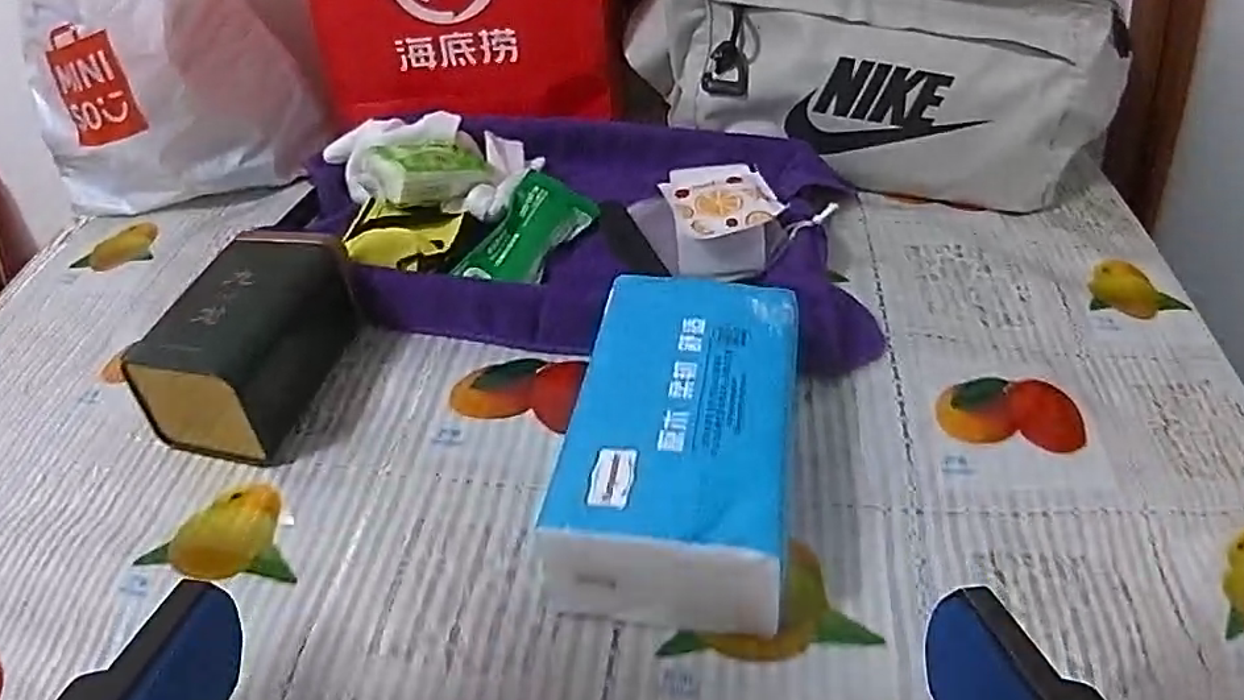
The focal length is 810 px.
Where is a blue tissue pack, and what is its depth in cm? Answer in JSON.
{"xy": [679, 443], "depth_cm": 30.1}
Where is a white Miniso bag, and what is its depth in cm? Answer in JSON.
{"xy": [128, 38], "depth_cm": 49.3}
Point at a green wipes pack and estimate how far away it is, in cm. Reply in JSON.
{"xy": [424, 169], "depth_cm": 49.1}
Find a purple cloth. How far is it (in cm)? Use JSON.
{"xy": [436, 315], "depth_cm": 45.1}
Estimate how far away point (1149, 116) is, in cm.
61.5
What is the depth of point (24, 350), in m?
0.49
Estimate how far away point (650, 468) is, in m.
0.29
